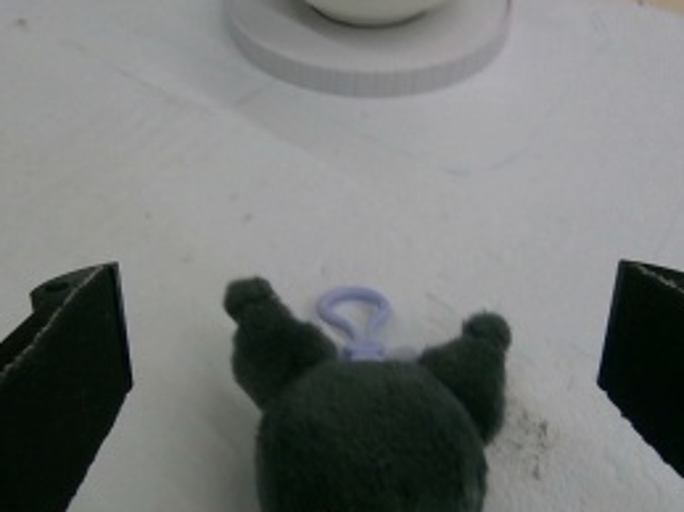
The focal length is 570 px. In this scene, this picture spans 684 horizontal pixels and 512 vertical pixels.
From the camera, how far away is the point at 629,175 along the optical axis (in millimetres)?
271

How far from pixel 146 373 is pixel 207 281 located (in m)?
0.044

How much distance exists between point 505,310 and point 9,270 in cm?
19.8

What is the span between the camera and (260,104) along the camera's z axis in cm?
29.4

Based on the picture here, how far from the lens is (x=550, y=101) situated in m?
0.304

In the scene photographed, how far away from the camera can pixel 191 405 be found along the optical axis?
193 mm

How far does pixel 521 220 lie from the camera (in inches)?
9.89

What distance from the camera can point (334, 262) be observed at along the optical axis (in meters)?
0.233

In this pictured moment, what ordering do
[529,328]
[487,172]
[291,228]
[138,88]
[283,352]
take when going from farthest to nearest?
[138,88] > [487,172] > [291,228] > [529,328] > [283,352]

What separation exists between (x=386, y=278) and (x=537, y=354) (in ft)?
0.203

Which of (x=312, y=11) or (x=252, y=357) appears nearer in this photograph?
(x=252, y=357)

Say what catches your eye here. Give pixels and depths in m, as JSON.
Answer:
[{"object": "plush toy", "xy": [365, 439], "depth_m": 0.136}]

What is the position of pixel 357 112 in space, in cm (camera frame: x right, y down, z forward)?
(0.8, -7.3, 29.3)

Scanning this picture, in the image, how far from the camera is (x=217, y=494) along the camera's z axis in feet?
0.575

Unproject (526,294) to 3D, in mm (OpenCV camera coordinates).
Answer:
(71, 15, 228)

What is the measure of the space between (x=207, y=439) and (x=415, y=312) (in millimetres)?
89

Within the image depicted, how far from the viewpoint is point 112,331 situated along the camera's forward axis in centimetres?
9.2

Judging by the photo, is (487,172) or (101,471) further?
(487,172)
